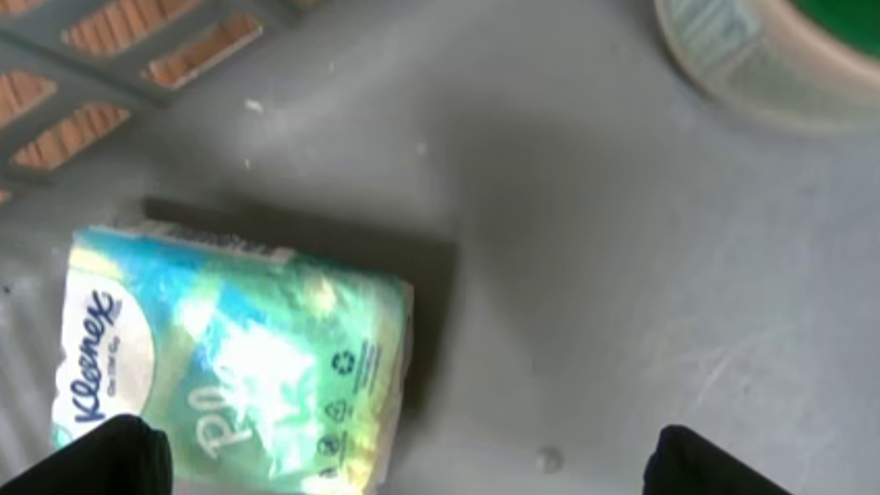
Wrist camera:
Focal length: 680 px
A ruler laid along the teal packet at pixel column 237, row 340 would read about 7.3 cm.
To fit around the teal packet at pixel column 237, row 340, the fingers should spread 4.9 cm.
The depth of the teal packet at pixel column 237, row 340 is 13.3 cm.
